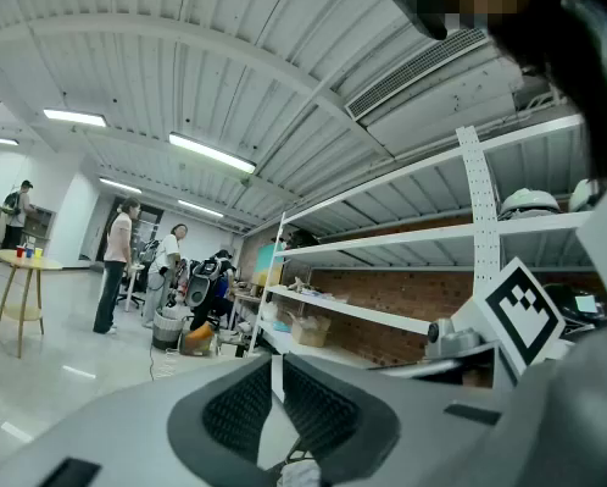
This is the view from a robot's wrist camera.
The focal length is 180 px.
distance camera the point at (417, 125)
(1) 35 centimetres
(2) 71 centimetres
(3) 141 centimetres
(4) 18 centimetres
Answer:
(3)
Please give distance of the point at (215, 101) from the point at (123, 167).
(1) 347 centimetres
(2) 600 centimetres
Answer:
(1)
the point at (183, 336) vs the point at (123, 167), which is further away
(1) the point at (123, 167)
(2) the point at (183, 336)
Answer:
(1)
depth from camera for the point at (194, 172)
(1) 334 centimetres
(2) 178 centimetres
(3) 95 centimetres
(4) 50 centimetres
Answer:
(1)
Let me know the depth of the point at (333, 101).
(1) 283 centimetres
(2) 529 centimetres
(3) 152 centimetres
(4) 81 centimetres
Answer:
(3)
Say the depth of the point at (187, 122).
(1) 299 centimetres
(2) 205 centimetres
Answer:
(2)
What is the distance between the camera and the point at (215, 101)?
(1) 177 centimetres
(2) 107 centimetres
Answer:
(1)
